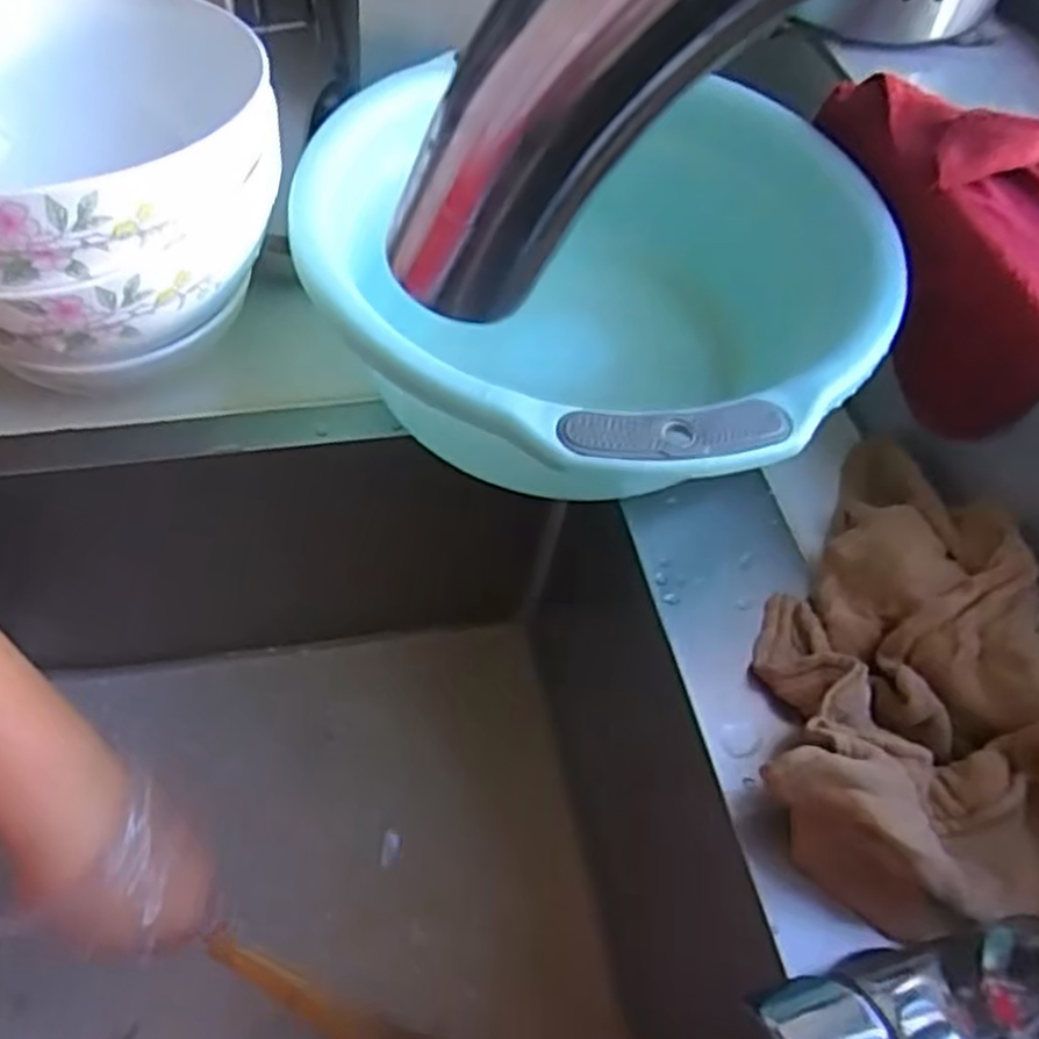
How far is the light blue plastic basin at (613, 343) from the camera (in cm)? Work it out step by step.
Endpoints: (292, 260), (907, 260)
Physical size ≈ 28.8 cm
Apparent size = 907 - 292 = 615 px
Focal length ≈ 880 px
Distance from the camera = focal length · physical size / apparent size = 880 · 28.8 / 615 = 41.2 cm
